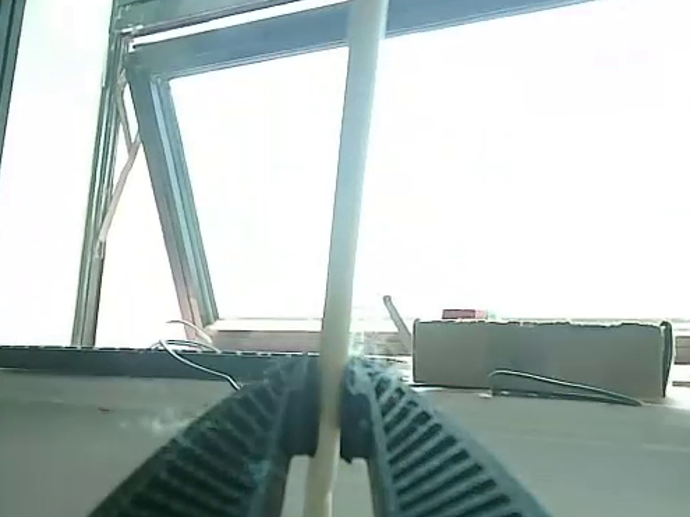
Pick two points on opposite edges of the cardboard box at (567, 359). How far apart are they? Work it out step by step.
Physical size ≈ 19.1 cm
Edges: (414, 358), (671, 361)
Size in pixels = √((671 − 414)² + (361 − 358)²) = 257 px
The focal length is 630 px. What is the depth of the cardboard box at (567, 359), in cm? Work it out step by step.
Depth = focal length × physical size ÷ size in pixels = 630 × 19.1 ÷ 257 = 46.8 cm
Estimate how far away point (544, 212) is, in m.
0.726
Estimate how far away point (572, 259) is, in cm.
71.6
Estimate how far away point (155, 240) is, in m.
0.941
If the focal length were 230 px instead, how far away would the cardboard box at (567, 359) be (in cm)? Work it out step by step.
Depth = focal length × physical size ÷ size in pixels = 230 × 19.1 ÷ 257 = 17.1 cm
